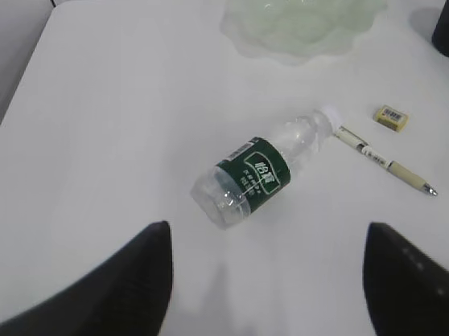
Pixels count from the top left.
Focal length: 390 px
In the photo, the cream-barrelled pen located at x=348, y=137 is found to the right of the gripper.
The forward distance from the fingertips along the gripper's axis to the cream-barrelled pen located at x=348, y=137 is 330 mm.
The fingertips would draw level with the yellow eraser located at x=387, y=116 after a forward move of 349 mm.
With respect to the fingers, the yellow eraser located at x=387, y=116 is located on the right.
The forward distance from the fingertips along the gripper's axis to the bottle located at x=253, y=174 is 234 mm.
For the fingers to line up with the bottle located at x=253, y=174, the hand should shift 9 mm to the left.
